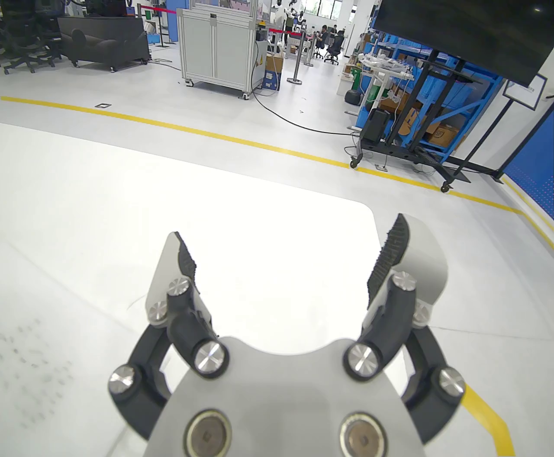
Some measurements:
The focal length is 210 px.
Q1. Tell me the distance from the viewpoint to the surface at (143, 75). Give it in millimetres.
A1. 2863 millimetres

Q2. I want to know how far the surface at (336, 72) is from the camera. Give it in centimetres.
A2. 522.0 centimetres

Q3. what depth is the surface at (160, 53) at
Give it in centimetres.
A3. 396.3 centimetres

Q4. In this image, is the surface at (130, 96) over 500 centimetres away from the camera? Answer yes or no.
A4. no

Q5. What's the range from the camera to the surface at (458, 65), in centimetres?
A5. 154.4 centimetres

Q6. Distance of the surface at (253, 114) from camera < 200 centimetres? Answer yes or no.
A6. no

